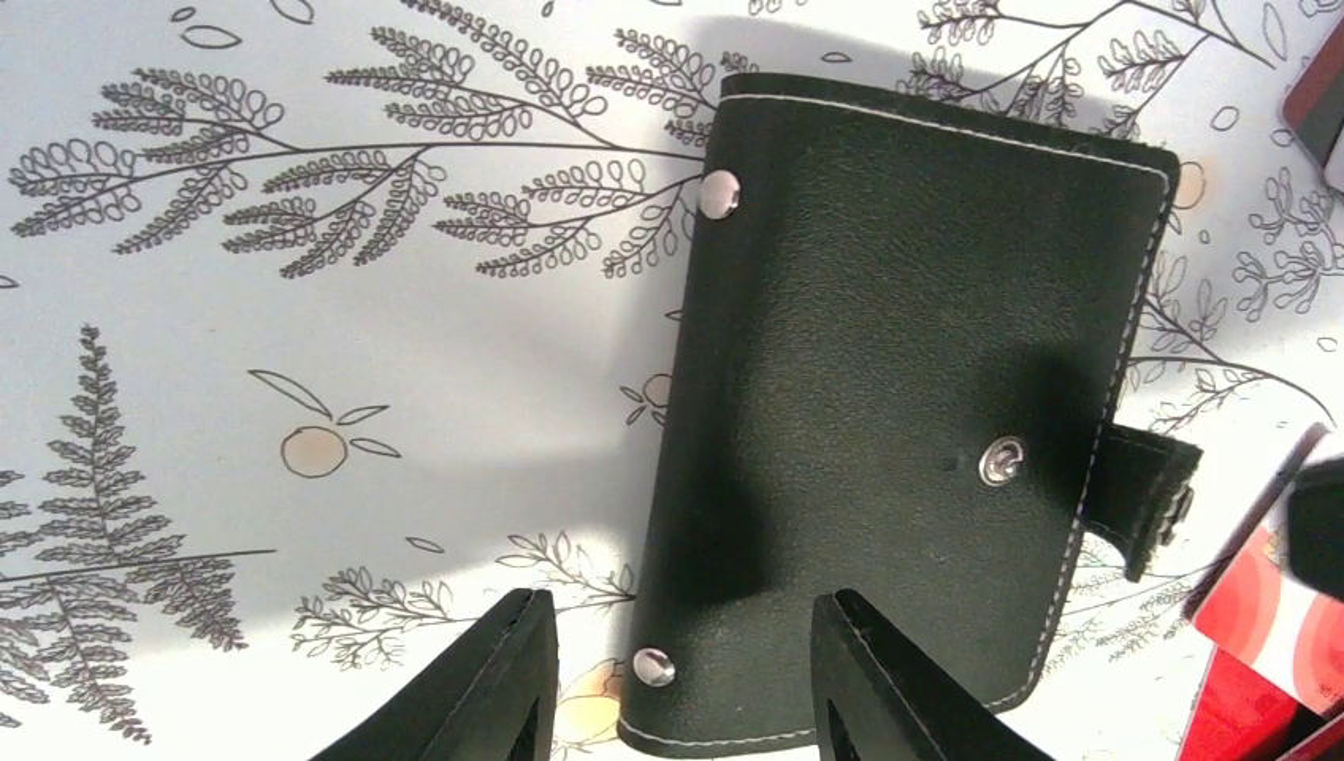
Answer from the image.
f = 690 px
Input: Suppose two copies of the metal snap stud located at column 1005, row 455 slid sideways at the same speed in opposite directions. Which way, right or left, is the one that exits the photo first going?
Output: right
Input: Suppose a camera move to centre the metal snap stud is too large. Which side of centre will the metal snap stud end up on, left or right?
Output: left
